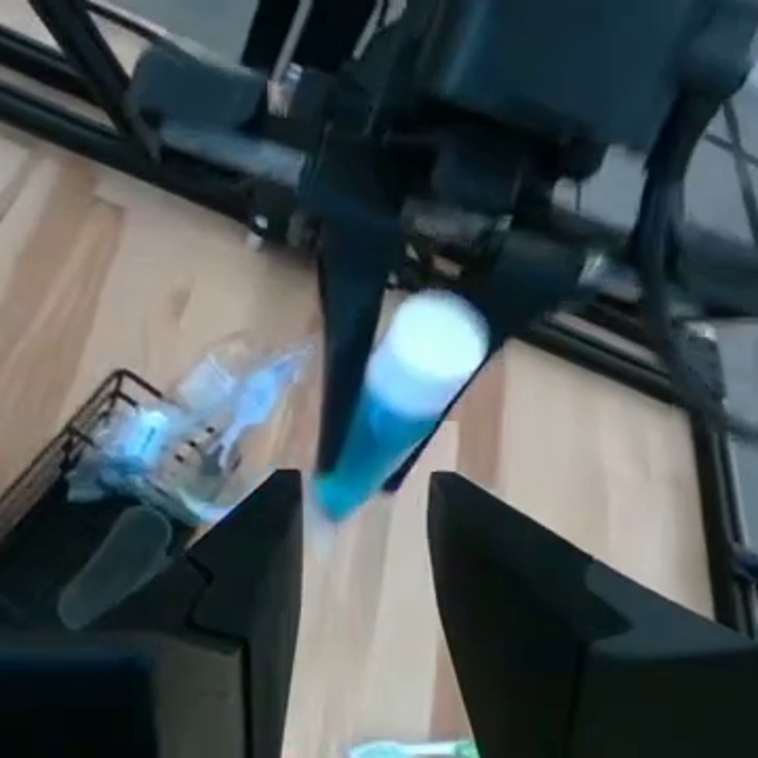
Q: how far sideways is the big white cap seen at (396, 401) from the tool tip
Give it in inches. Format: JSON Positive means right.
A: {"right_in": 0.5}
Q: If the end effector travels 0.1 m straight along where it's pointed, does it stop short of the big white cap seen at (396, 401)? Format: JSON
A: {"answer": false}
